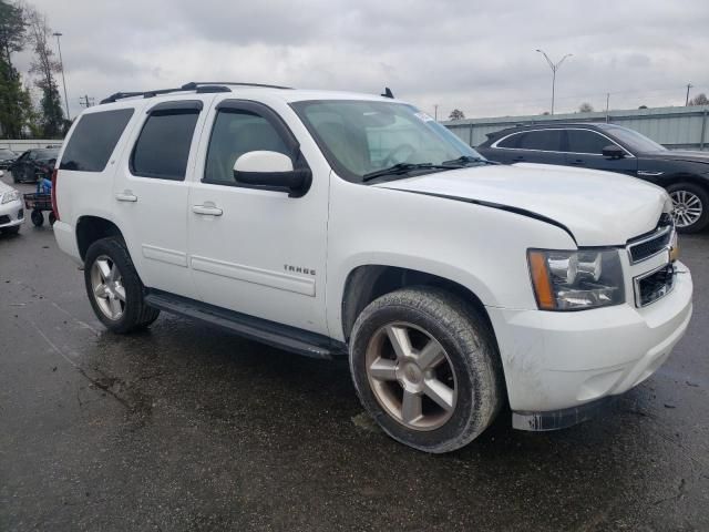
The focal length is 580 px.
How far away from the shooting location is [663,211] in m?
3.04

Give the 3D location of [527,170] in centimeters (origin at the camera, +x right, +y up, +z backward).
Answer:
(106, 59, -358)

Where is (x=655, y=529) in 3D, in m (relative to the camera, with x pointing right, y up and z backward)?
(1.22, -1.07, -2.37)

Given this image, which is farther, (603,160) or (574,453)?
(603,160)

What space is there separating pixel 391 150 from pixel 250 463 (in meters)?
1.96

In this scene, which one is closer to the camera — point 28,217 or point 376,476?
point 376,476

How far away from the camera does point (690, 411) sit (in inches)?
132

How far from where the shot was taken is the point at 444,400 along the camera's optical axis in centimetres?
282

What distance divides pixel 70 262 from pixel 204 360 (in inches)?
206

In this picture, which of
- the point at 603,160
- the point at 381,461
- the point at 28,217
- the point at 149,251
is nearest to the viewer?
the point at 381,461

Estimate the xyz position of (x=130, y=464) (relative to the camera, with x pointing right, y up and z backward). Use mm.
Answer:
(-1133, -1005, -2953)

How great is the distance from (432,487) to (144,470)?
55.8 inches

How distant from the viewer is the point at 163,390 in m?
3.87

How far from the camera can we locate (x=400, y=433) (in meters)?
3.02

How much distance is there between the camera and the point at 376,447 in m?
3.06

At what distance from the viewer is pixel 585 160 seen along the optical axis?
9.33 m

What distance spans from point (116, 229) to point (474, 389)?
3517mm

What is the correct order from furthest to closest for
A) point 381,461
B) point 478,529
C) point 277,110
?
point 277,110 → point 381,461 → point 478,529

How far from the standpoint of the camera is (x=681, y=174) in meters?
8.74

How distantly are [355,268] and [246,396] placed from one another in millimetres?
1262

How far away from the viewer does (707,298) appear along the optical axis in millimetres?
5512

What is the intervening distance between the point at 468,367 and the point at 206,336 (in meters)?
2.94

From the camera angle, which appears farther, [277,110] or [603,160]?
[603,160]
